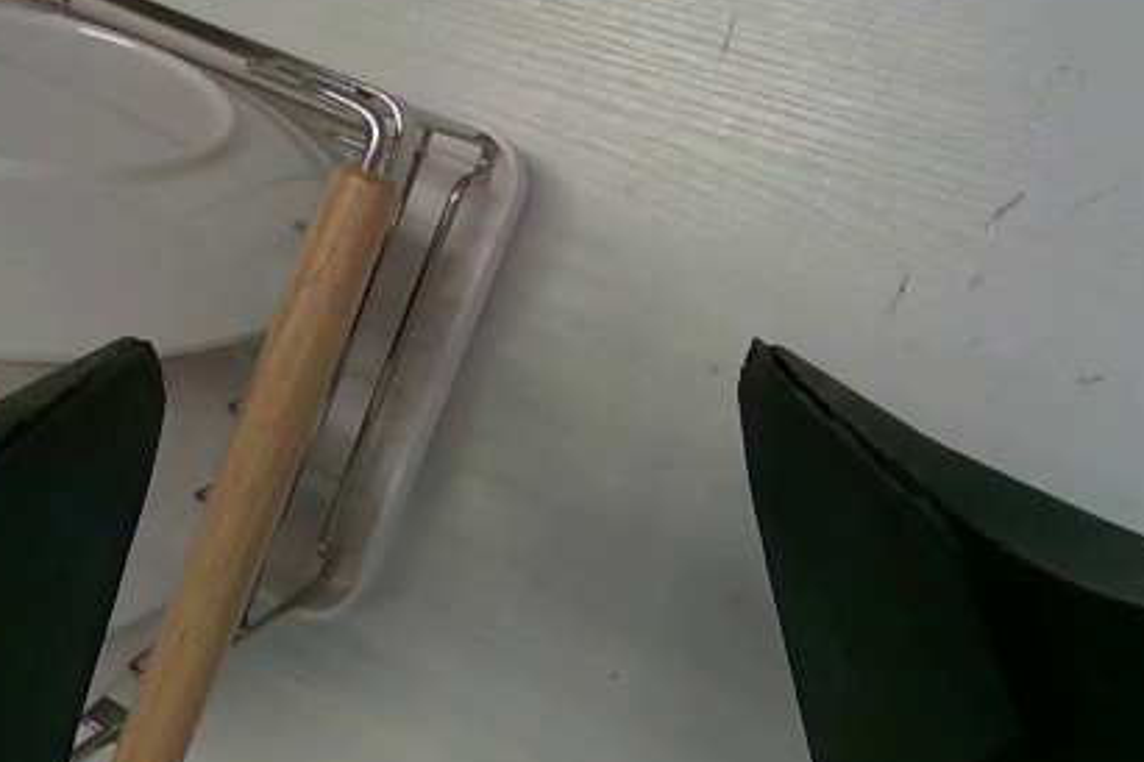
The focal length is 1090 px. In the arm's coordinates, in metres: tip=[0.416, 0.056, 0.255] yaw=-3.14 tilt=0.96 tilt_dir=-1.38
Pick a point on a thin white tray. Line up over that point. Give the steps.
Thin white tray: at (474, 287)
Going straight down, the gripper lands at: (653, 319)
Offset right in the picture ≈ -0.058 m
Offset up in the picture ≈ 0.010 m
Picture right, in the arm's axes = (cos(yaw), sin(yaw)) = (cos(-3.14), sin(-3.14)) = (-1.000, -0.002)
Picture up, in the arm's axes = (-sin(yaw), cos(yaw)) = (0.002, -1.000)
Move = offset right * picture right + offset up * picture up = -0.058 * (-1.000, -0.002) + 0.010 * (0.002, -1.000) = (0.058, -0.010) m
New position = tip + move = (0.416, 0.056) + (0.058, -0.010) = (0.474, 0.046) m
Length of the move = sqrt(0.058^2 + (-0.010)^2) = 0.059 m
Already lined up (within 0.02 m)? 0.059 >= 0.02, so no
